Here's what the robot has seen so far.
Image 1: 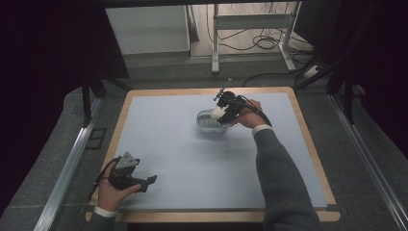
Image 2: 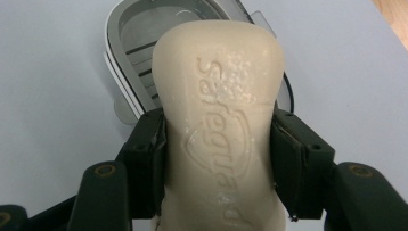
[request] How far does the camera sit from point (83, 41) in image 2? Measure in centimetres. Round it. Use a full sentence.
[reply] The image puts point (83, 41) in image 2 at a depth of 19 cm.
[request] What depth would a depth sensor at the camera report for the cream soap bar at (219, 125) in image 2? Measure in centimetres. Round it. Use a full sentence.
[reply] The cream soap bar at (219, 125) in image 2 appears at a camera distance of 8 cm.
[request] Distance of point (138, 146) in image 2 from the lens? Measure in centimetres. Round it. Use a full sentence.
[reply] The distance between the lens and point (138, 146) in image 2 is 7 cm.
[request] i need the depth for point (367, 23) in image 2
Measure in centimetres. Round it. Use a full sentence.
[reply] The camera sees point (367, 23) in image 2 at a depth of 23 cm.
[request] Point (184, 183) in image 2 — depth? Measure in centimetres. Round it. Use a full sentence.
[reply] Point (184, 183) in image 2 sits 8 cm from the camera.
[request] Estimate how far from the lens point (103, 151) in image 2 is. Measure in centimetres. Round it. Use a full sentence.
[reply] The camera depth at point (103, 151) in image 2 is 18 cm.
